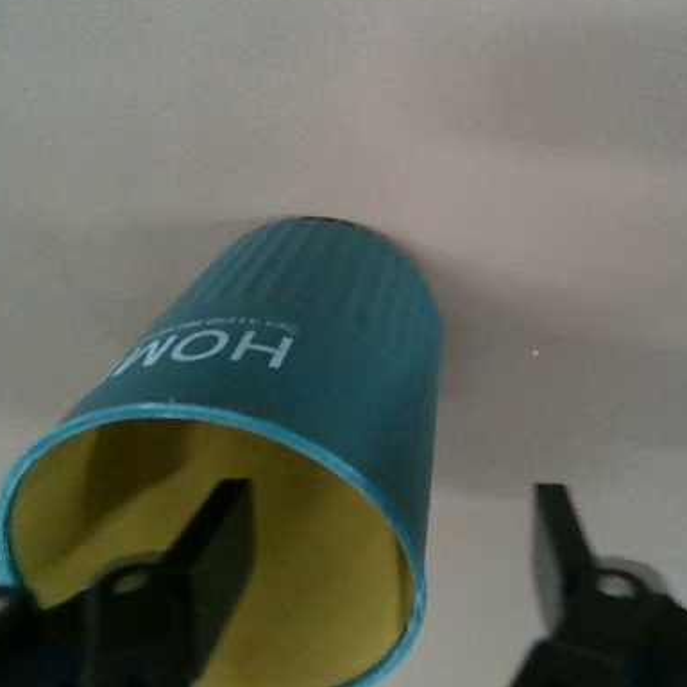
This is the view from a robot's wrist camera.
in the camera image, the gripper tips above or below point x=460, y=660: above
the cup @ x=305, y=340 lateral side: left
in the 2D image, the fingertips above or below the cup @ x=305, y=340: below
